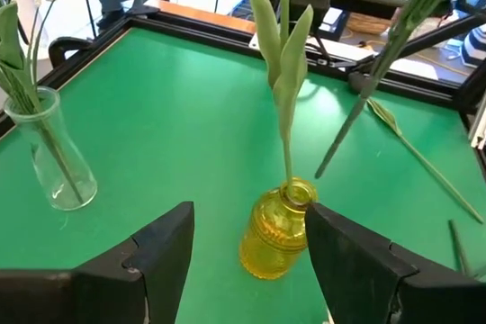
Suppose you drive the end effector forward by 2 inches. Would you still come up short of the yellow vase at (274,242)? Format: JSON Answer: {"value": true}
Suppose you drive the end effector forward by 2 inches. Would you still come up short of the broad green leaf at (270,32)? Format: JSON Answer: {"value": true}
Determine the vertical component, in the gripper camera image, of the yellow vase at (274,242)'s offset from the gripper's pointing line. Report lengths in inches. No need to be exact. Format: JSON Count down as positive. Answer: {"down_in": 4}
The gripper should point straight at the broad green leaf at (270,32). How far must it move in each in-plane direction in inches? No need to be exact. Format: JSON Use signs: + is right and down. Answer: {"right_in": 1, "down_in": -3}
